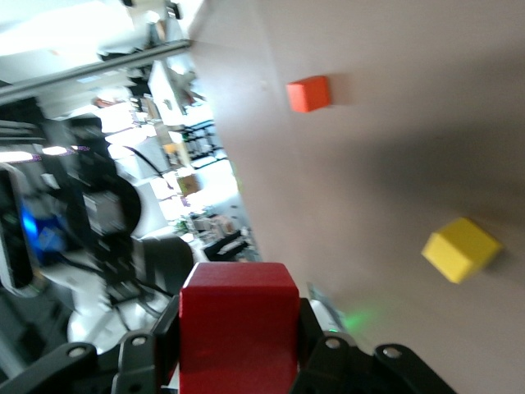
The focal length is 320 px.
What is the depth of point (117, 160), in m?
0.250
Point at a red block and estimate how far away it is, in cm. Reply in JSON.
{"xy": [239, 307], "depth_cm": 13.0}
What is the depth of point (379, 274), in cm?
62.5
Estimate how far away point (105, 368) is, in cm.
10.7
